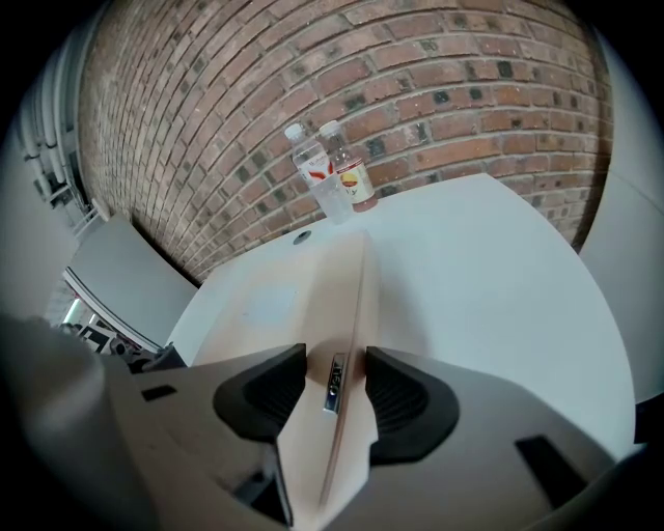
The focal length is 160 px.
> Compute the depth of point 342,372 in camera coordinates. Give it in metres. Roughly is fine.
approx. 0.10 metres
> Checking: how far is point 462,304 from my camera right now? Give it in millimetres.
approx. 131 millimetres
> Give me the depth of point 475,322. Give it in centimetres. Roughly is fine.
approx. 11 centimetres
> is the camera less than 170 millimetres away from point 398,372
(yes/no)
yes
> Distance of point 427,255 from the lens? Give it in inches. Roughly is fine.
approx. 8 inches
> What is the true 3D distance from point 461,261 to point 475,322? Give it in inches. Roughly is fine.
approx. 3 inches
